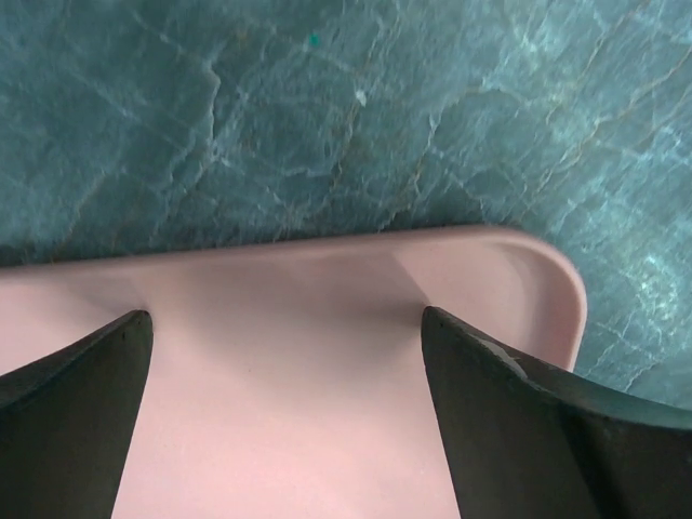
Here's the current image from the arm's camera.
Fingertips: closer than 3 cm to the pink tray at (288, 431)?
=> No
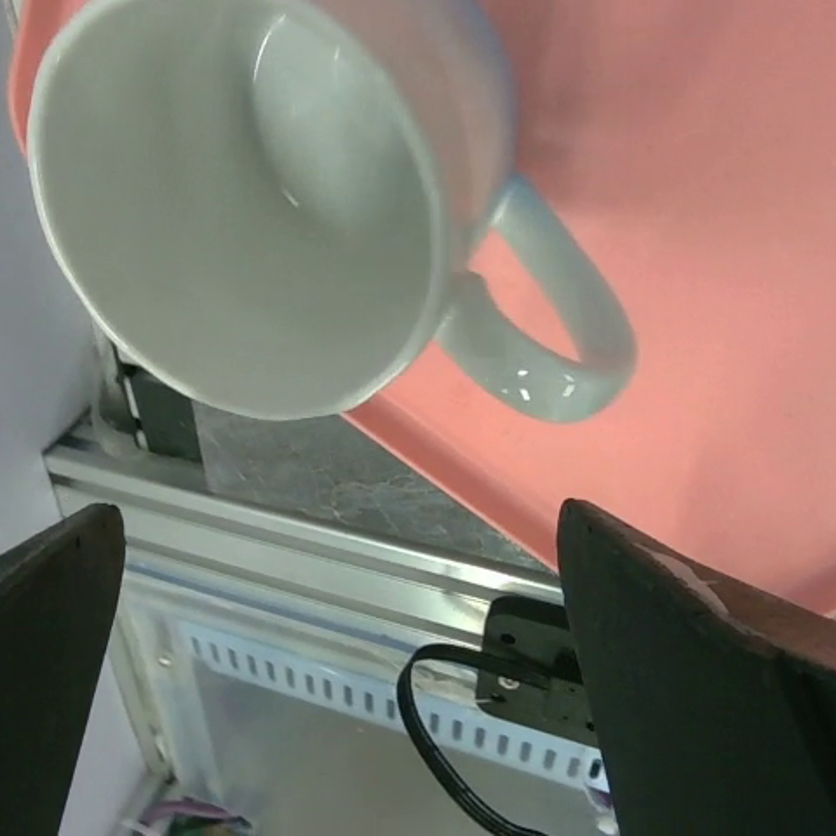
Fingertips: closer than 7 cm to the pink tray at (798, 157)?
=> No
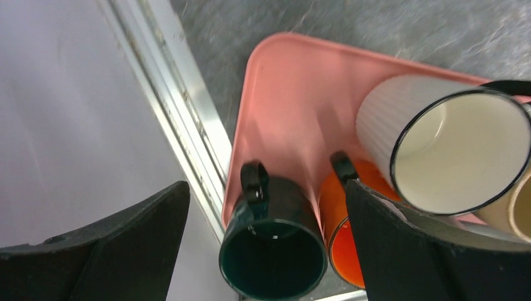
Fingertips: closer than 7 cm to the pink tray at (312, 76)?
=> No
